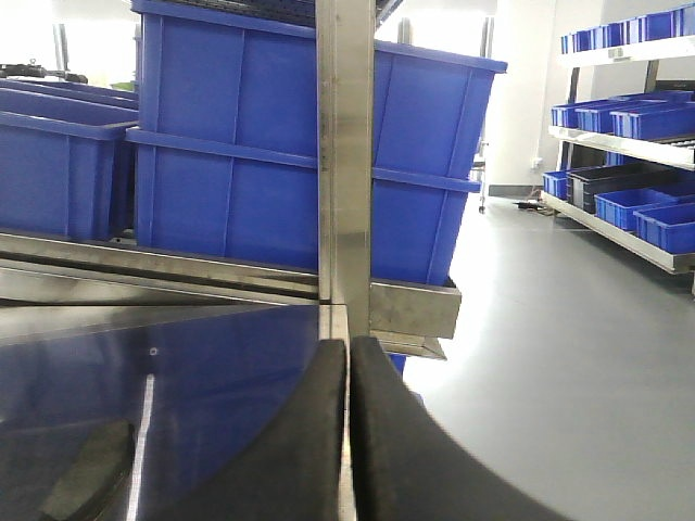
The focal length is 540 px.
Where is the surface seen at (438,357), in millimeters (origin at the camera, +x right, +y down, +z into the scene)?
(126, 164, 779)

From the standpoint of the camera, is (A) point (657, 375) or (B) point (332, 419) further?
(A) point (657, 375)

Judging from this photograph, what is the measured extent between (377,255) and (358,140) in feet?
0.635

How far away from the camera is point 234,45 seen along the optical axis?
662 mm

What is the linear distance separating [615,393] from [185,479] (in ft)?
5.970

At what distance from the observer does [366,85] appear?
60.1 centimetres

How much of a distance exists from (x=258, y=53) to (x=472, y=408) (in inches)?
56.48

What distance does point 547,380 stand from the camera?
192.3 cm

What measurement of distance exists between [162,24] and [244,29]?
0.097m

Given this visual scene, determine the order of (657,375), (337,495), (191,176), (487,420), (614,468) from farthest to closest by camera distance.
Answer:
(657,375) → (487,420) → (614,468) → (191,176) → (337,495)

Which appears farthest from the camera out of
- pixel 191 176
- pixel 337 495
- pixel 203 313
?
pixel 191 176

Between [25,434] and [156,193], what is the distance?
0.369 meters

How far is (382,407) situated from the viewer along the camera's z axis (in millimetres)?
89

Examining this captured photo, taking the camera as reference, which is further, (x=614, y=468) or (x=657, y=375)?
(x=657, y=375)

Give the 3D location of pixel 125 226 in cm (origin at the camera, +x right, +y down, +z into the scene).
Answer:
(-32.4, -2.6, 77.5)

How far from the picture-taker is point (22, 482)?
0.363 meters

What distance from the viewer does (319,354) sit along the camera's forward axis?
117 mm

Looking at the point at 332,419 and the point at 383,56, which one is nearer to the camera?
the point at 332,419

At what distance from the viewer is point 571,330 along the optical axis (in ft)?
7.465

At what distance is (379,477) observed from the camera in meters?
0.069

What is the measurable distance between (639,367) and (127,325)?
6.376 ft

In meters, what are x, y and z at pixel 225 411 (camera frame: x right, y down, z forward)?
(-0.103, 0.138, 0.443)

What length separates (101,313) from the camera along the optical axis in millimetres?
644
